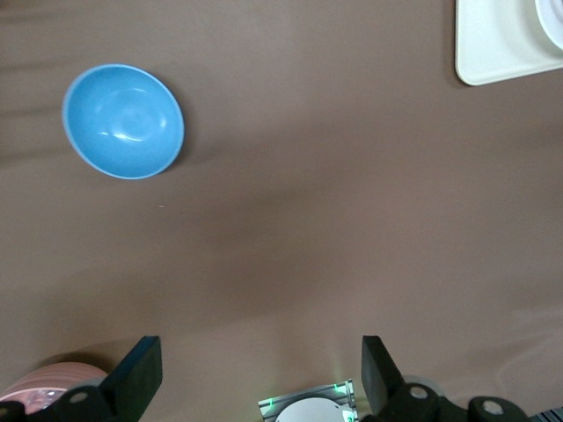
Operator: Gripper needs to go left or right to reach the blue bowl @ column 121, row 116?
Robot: left
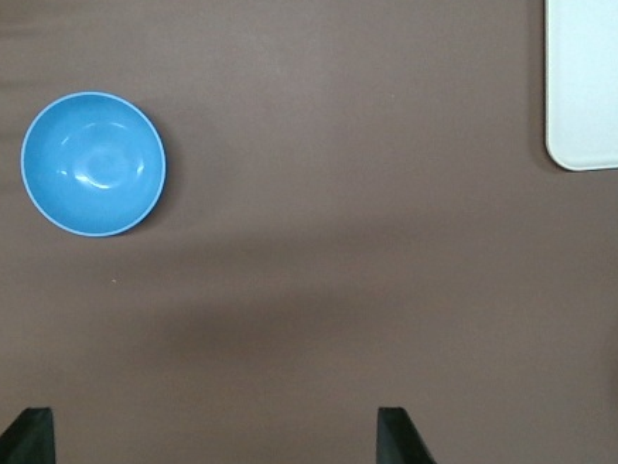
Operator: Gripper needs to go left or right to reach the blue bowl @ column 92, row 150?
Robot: left
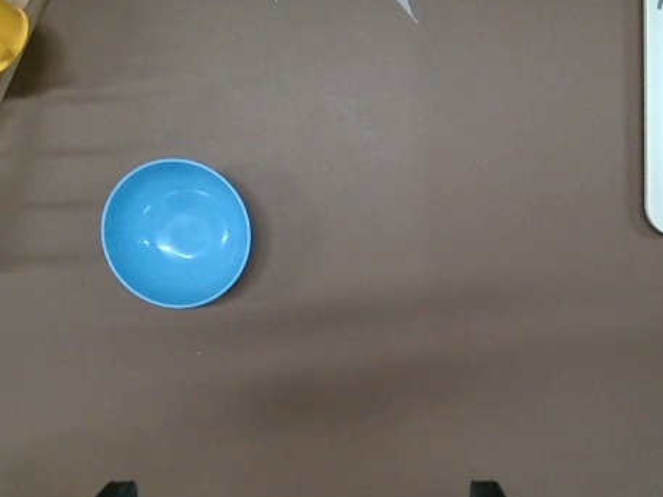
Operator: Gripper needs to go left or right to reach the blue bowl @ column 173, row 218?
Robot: left
